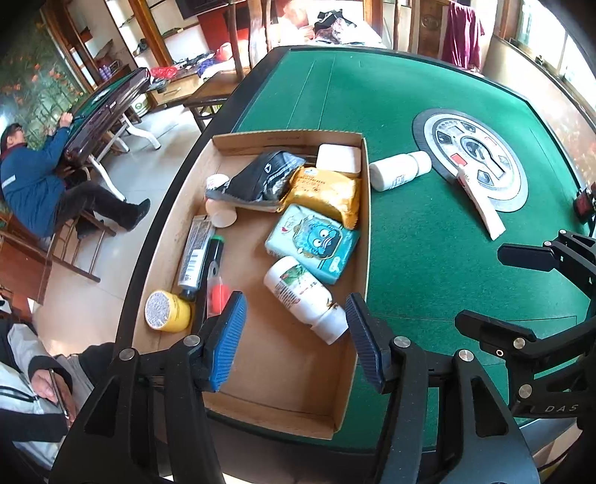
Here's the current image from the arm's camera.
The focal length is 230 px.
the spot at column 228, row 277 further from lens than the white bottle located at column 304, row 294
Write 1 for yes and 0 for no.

1

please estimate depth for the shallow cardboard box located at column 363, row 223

0.200 meters

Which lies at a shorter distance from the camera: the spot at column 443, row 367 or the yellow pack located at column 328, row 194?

The spot at column 443, row 367

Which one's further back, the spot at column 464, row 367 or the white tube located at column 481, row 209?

The white tube located at column 481, row 209

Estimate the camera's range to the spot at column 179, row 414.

0.044 meters

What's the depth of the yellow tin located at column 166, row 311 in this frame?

0.181 meters

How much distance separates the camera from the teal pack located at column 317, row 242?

0.203 meters

